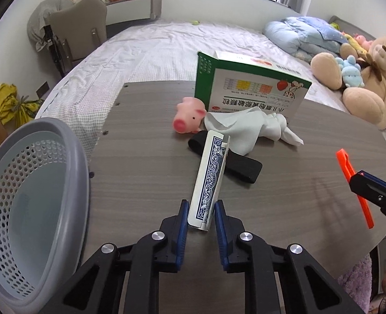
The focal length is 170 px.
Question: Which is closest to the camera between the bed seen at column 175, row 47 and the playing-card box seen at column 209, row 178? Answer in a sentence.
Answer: Out of the bed seen at column 175, row 47 and the playing-card box seen at column 209, row 178, closest to the camera is the playing-card box.

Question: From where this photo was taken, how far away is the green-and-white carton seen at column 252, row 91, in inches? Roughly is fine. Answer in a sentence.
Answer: From the viewpoint of this photo, the green-and-white carton seen at column 252, row 91 is 7 in away.

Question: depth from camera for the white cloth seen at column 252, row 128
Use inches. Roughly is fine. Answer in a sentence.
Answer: Along the camera's viewing axis, the white cloth seen at column 252, row 128 is 6 in out.

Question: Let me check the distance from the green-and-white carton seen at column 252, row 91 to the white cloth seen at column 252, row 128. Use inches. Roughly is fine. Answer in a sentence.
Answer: The vector from the green-and-white carton seen at column 252, row 91 to the white cloth seen at column 252, row 128 has a length of 2 in.

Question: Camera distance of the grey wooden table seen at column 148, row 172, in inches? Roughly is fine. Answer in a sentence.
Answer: By my estimate, the grey wooden table seen at column 148, row 172 is 6 in from the camera.

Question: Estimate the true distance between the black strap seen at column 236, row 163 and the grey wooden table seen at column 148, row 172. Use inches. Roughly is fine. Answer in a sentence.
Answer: The real-world distance between the black strap seen at column 236, row 163 and the grey wooden table seen at column 148, row 172 is approximately 3 in.

